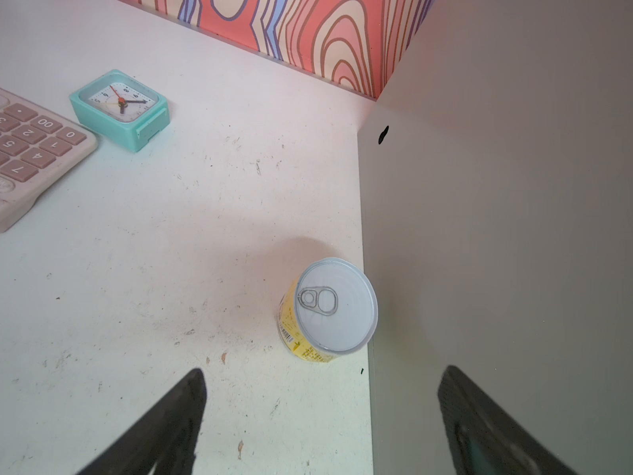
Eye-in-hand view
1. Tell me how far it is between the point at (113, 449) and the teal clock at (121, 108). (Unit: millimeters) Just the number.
302
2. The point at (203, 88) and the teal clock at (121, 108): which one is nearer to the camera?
teal clock at (121, 108)
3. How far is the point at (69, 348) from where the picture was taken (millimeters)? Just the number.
200
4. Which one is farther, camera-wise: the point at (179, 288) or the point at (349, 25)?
point at (349, 25)
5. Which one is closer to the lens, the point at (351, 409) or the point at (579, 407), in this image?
point at (579, 407)
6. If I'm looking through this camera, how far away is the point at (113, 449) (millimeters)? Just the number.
65
